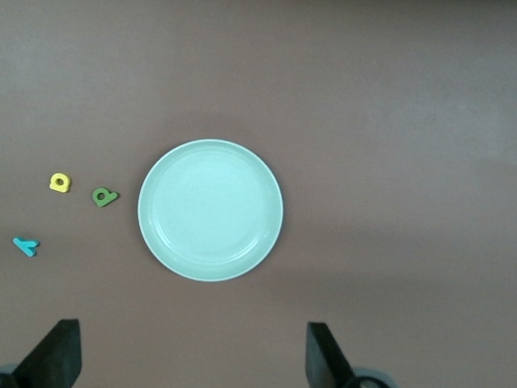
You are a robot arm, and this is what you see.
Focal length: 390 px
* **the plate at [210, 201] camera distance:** 55.0 centimeters.
